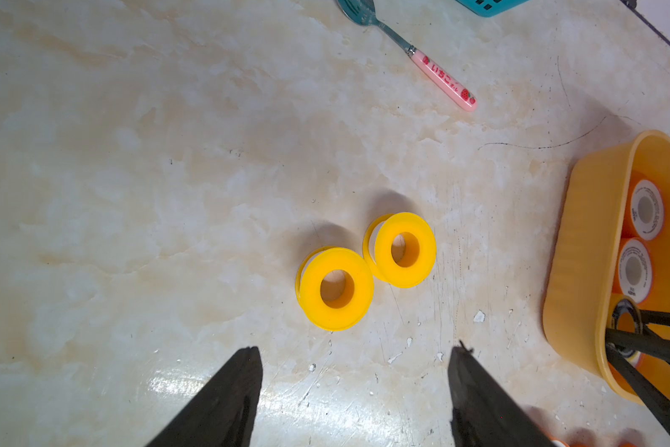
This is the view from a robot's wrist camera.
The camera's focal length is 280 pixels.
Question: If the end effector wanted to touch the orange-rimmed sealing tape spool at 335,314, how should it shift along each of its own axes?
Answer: 0.9 centimetres to the left, then 7.1 centimetres down, then 8.7 centimetres forward

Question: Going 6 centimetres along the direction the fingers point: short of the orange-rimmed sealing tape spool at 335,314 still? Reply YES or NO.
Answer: YES

